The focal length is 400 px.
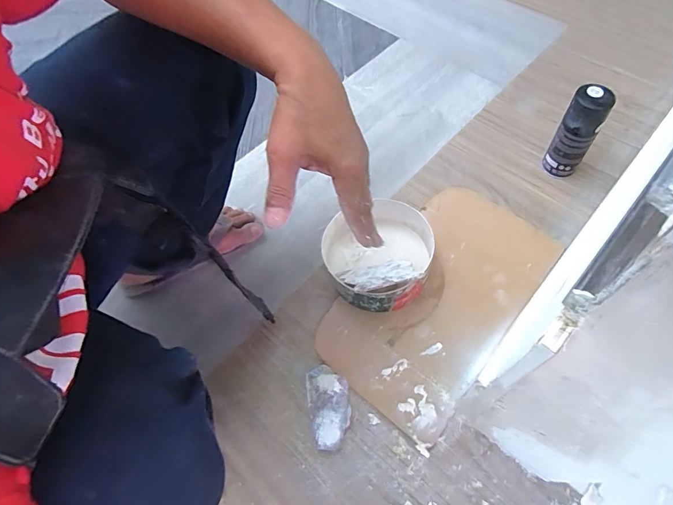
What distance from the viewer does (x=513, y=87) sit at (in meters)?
0.847

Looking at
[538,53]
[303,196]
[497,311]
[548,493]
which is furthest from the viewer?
[538,53]

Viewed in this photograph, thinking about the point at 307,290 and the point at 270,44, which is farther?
the point at 307,290

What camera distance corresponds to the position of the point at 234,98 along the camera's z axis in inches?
16.32

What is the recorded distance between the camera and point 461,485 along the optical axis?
509 millimetres

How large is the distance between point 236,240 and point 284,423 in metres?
0.315

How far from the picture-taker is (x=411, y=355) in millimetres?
599

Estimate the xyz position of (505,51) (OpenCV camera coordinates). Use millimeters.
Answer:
(403, -476, 906)

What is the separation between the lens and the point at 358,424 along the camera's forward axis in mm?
563

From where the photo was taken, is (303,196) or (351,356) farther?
(303,196)

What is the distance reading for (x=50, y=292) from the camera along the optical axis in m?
0.227

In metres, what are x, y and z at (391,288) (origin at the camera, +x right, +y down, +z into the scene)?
(0.081, 0.054, 0.575)

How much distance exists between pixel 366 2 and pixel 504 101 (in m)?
0.497

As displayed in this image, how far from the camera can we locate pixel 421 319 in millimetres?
620

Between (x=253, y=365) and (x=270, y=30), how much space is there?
18.58 inches

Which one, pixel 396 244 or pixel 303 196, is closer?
pixel 396 244

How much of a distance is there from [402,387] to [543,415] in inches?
10.45

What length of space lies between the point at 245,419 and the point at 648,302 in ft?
1.798

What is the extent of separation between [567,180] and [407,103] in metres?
0.371

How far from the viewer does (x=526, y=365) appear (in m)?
0.241

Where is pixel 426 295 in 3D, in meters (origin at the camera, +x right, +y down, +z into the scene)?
(0.148, 0.070, 0.637)

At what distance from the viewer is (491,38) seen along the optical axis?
94.4cm

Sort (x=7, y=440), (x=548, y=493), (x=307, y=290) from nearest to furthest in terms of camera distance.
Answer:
(x=7, y=440) < (x=548, y=493) < (x=307, y=290)
